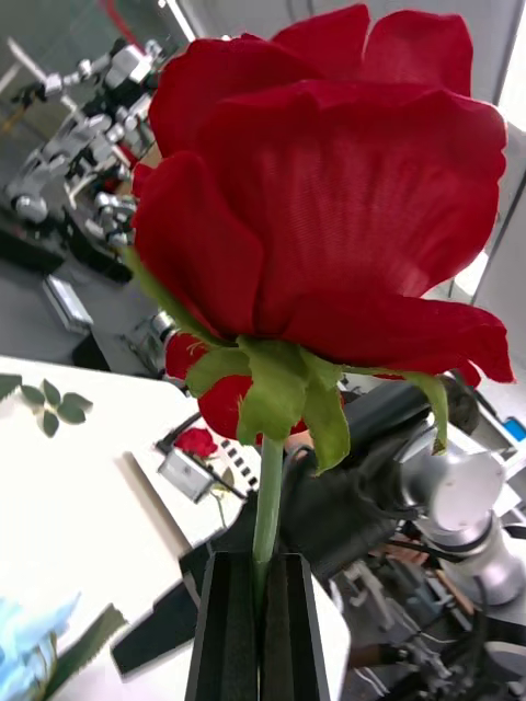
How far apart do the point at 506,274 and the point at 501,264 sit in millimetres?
126

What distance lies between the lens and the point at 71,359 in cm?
236.4

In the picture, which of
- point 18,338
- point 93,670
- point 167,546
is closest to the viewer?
point 93,670

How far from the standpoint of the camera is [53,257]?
106.43 inches

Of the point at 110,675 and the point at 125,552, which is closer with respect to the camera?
the point at 110,675

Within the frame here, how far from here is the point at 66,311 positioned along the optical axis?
2.565 metres

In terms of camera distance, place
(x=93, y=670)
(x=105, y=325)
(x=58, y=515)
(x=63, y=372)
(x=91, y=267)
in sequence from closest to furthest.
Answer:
1. (x=93, y=670)
2. (x=58, y=515)
3. (x=63, y=372)
4. (x=105, y=325)
5. (x=91, y=267)

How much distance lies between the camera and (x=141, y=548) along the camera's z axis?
0.593 metres

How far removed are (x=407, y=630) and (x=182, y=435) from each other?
3408mm

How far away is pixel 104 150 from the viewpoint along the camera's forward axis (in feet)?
8.436

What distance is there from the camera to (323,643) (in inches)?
31.15

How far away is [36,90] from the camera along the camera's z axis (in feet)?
8.530

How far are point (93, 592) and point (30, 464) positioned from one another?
0.175m

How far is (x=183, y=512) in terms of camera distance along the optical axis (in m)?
0.679

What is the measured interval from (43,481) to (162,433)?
0.337 metres

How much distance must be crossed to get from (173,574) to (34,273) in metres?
2.614

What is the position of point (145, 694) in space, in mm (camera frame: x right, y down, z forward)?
(-119, 357, 439)

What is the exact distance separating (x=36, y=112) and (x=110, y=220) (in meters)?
1.842

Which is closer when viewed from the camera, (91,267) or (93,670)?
(93,670)

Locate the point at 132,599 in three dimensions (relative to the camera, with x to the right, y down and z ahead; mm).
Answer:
(-155, 302, 515)

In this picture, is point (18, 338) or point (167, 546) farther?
point (18, 338)

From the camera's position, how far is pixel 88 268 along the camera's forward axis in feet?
12.074

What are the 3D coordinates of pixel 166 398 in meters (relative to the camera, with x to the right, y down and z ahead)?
(-0.227, 0.114, 1.033)
